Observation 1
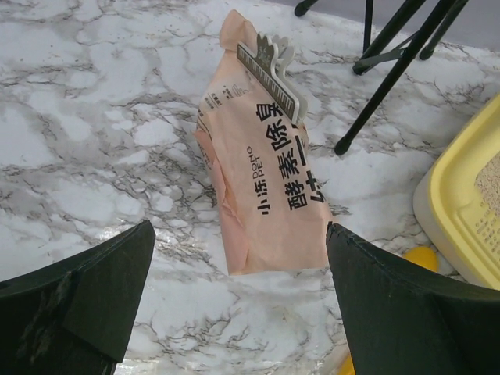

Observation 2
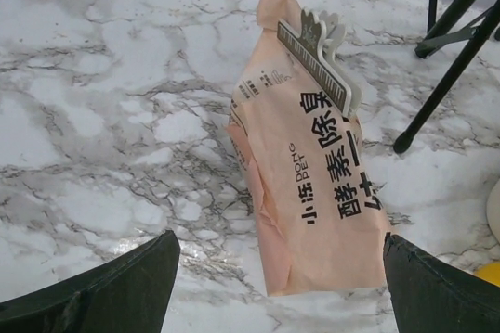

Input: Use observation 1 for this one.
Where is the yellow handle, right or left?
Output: right
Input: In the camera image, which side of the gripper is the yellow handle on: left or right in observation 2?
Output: right
